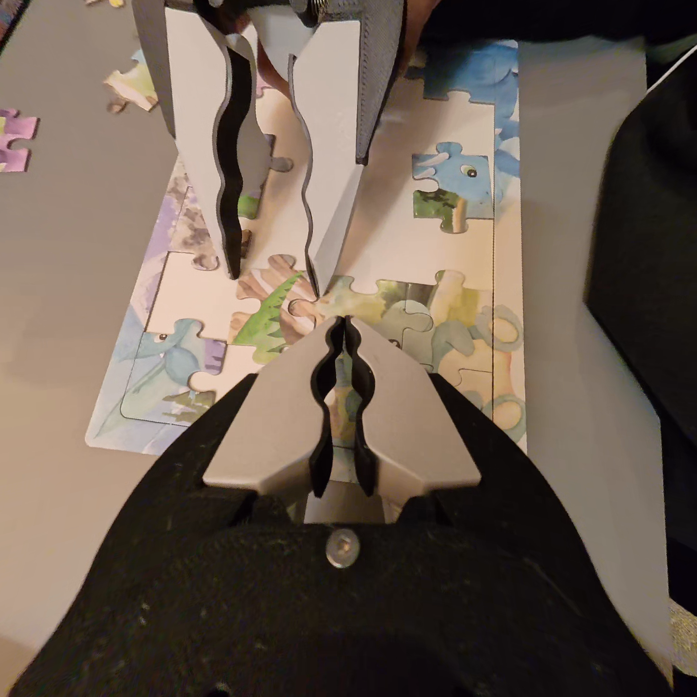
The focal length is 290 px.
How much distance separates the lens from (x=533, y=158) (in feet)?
0.60

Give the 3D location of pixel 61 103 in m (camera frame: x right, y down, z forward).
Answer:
(-0.201, -0.171, 0.204)

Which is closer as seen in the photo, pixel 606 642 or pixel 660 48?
pixel 606 642

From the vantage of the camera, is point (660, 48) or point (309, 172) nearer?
point (309, 172)

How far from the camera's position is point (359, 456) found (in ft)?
0.25

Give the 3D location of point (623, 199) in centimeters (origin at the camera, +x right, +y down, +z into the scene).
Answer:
(15.3, -8.3, 16.3)

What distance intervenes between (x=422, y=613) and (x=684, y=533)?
0.17 m

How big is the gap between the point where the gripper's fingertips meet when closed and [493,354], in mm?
78

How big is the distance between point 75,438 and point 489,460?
18.9 centimetres

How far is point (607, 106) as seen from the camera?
0.19 m

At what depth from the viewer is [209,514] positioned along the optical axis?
0.06 metres

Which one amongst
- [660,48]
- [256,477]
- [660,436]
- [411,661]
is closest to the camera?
[411,661]

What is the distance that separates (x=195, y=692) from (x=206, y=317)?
0.15 metres

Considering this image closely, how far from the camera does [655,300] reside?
140 mm

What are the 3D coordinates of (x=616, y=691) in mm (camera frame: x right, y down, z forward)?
(34, 43, 37)

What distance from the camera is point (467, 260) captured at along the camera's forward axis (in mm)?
168

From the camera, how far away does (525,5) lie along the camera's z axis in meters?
0.19

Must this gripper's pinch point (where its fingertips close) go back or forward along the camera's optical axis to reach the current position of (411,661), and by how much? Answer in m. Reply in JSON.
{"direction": "back", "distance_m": 0.114}

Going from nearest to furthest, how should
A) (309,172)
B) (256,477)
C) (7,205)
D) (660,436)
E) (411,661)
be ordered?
(411,661) → (256,477) → (309,172) → (660,436) → (7,205)

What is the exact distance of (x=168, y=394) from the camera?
5.99 inches

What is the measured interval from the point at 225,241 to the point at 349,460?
12.3cm

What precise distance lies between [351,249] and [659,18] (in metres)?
0.26

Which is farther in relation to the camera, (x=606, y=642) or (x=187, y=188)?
(x=187, y=188)

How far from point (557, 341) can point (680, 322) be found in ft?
0.15

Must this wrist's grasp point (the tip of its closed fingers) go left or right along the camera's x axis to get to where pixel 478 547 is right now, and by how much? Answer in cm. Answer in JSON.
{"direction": "right", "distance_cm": 2.2}

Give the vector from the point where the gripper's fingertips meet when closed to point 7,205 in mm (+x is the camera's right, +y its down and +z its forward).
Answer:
(-214, -75, 31)

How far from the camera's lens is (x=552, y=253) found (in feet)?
0.55
